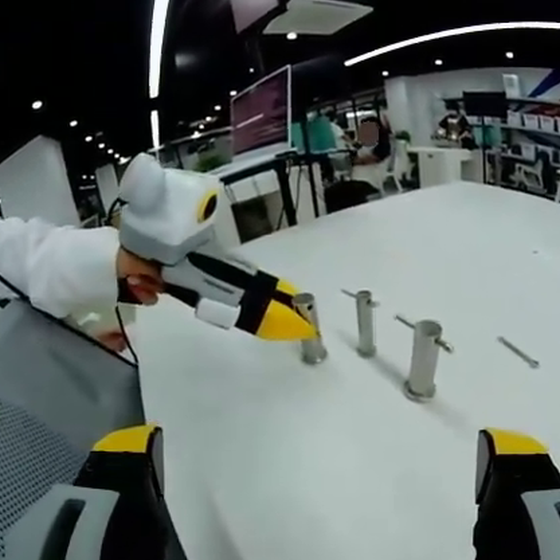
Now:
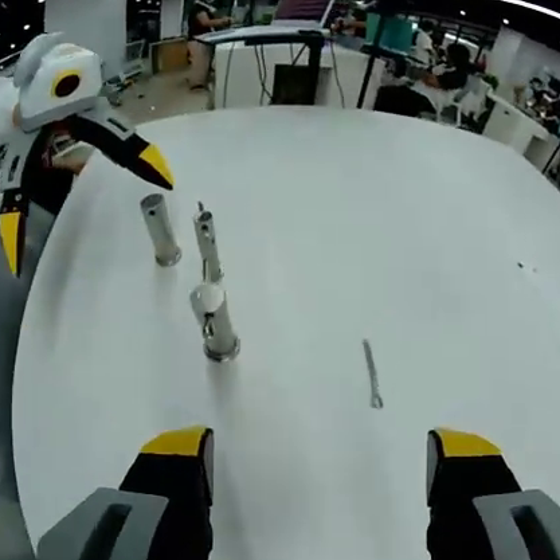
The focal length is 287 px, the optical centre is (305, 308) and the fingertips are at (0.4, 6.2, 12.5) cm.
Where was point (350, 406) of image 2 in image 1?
[522, 377]
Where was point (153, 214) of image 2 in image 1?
[310, 308]
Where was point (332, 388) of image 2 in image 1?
[505, 373]
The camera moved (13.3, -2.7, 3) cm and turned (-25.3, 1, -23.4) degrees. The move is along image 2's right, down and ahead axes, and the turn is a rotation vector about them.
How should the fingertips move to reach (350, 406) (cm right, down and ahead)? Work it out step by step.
In image 1: (522, 377)
Lens distortion: too large to triangulate
Depth by eye ≈ 18.7 cm
Right of the camera ≈ 3.1 cm
Down from the camera ≈ 6.7 cm
From the fingertips = (right, down, depth) - fingertips = (3.1, 6.7, 18.7) - (0.4, 6.2, 12.5) = (2.7, 0.5, 6.2) cm
Between the fingers? no
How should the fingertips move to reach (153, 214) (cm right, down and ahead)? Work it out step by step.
In image 1: (310, 308)
Lens distortion: too large to triangulate
Depth by eye ≈ 18.4 cm
Right of the camera ≈ -11.3 cm
Down from the camera ≈ -7.0 cm
From the fingertips = (right, down, depth) - fingertips = (-11.3, -7.0, 18.4) - (0.4, 6.2, 12.5) = (-11.7, -13.2, 5.9) cm
Between the fingers? no
